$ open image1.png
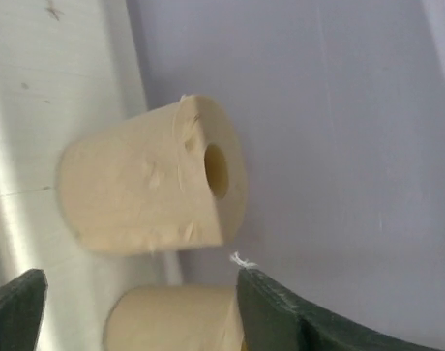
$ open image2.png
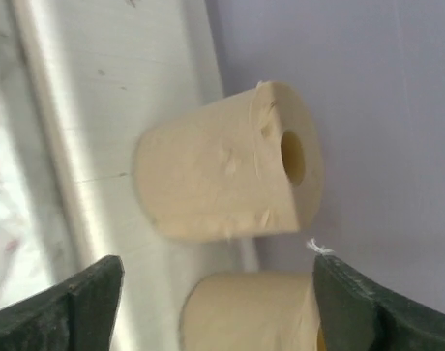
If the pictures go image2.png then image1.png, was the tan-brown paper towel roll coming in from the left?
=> no
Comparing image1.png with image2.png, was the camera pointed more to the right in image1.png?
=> yes
